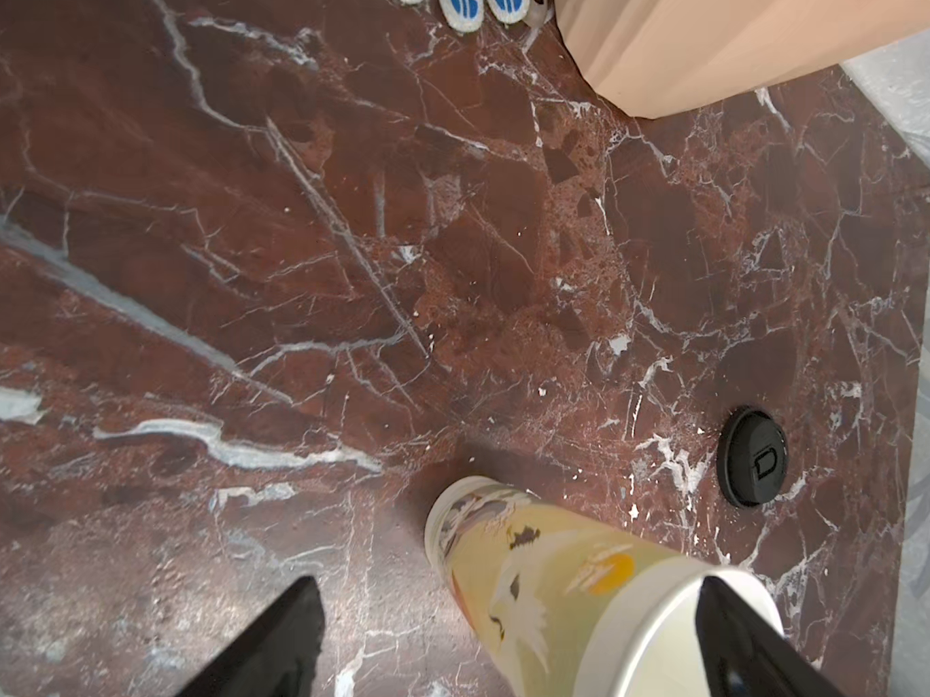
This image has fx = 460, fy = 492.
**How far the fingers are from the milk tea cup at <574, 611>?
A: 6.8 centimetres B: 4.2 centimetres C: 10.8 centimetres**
A

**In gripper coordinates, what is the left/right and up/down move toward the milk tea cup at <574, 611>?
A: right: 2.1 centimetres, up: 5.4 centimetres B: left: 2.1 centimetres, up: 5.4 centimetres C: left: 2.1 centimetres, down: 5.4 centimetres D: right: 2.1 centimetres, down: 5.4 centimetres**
D

